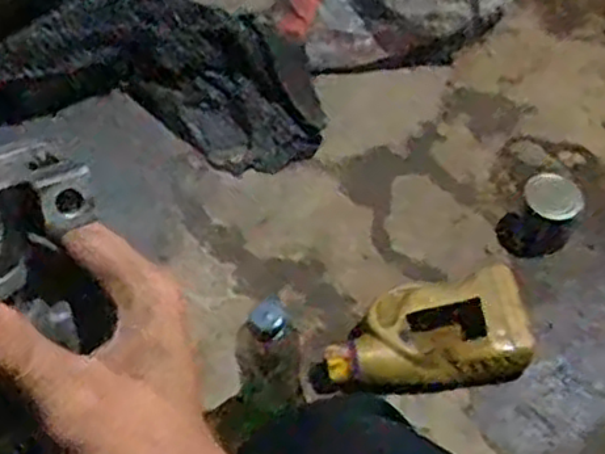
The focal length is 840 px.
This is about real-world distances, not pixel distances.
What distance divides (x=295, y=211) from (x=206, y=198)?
0.118 meters

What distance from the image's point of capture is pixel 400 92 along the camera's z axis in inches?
46.32

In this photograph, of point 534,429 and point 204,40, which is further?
point 204,40

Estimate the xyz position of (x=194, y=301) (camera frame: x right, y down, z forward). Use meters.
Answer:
(-0.129, 0.089, 1.014)

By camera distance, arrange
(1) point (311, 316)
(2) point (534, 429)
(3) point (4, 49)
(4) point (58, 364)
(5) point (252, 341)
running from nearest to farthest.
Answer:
(4) point (58, 364)
(5) point (252, 341)
(2) point (534, 429)
(1) point (311, 316)
(3) point (4, 49)

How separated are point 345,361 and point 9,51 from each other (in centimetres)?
59.9

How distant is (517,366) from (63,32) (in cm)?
71.5

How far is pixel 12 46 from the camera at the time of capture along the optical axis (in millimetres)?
1099

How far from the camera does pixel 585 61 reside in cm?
123.8

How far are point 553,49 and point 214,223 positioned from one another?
1.826 feet

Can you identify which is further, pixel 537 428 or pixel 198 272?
pixel 198 272

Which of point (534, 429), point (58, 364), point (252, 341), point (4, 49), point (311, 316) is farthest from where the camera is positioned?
point (4, 49)

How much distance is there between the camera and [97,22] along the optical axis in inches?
44.51

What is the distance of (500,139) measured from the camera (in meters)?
1.199

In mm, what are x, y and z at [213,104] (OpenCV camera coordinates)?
(-123, -169, 1167)

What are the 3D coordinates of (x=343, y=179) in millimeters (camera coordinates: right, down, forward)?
(54, -64, 1119)

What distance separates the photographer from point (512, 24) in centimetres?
119.9

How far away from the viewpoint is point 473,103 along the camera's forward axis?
1.211 m

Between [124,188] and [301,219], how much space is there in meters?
0.233

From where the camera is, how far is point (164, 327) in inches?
12.23

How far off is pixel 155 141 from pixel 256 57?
177 millimetres

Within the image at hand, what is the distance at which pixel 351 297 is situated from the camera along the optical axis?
3.348ft
